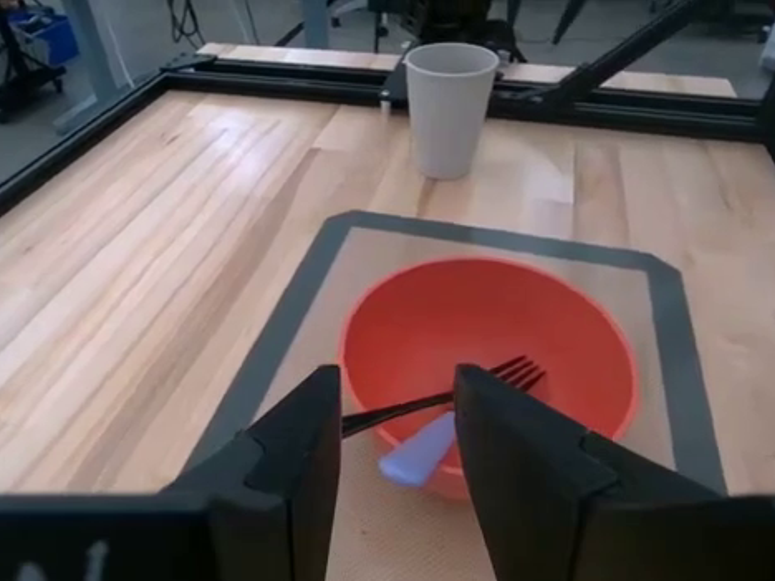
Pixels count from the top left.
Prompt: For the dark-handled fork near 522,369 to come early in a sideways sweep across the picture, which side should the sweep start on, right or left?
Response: right

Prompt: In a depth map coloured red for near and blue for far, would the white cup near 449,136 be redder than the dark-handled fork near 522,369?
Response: no

